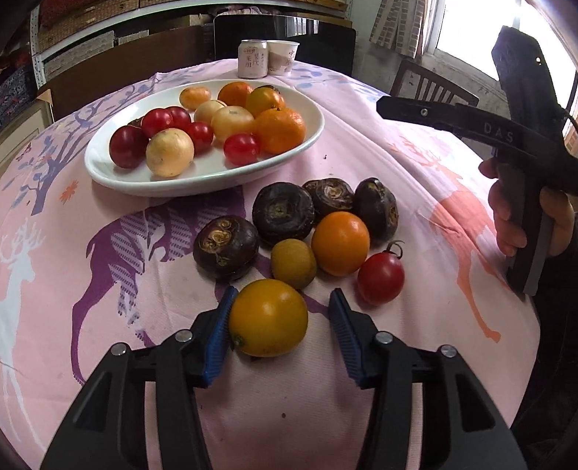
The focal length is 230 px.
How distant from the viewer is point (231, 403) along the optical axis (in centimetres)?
8.7

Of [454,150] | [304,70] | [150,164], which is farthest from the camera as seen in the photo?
[304,70]

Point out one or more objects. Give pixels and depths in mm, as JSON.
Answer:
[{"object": "yellow-orange fruit", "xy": [268, 318], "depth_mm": 91}, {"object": "white plate", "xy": [198, 179], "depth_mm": 126}, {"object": "red tomato", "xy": [381, 277], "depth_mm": 116}, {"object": "small brownish fruit", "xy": [293, 263], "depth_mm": 118}]

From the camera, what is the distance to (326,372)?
0.101 metres

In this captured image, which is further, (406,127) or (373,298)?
(406,127)

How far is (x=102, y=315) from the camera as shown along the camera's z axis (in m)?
0.101

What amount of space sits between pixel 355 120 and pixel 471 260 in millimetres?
231

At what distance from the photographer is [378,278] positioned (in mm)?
117

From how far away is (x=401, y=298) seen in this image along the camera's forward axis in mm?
129

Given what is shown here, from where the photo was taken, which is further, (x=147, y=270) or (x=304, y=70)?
(x=304, y=70)

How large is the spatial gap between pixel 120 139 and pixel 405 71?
0.993 m

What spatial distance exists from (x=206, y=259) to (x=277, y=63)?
47.6cm

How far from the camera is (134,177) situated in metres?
0.162

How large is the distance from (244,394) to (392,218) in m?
0.140

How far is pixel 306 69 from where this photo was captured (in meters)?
0.453

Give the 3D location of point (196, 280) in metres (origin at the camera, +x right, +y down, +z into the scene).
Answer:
(-0.056, 0.027, 0.128)

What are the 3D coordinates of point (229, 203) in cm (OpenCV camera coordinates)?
(-4.6, -2.4, 16.8)

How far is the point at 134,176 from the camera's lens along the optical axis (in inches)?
6.43
